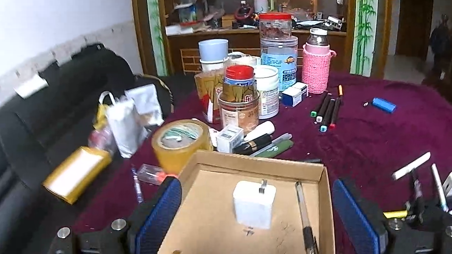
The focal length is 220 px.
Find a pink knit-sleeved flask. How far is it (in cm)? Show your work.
Location: (315, 68)
Edge pixels: (302, 61), (330, 62)
Size in the image = √((330 − 302)² + (62 − 61)²) = 28 px
Real size ≈ 7.8 cm
Distance = focal length × real size / size in the image = 220 × 7.8 / 28 = 61.3 cm
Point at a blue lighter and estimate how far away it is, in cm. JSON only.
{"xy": [384, 104], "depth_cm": 52.8}
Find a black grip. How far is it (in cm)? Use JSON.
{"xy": [307, 225], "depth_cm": 25.0}
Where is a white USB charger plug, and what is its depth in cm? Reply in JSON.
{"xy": [254, 204], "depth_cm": 23.2}
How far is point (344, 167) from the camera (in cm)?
35.7
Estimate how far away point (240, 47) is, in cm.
130.4
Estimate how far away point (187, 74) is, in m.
1.427
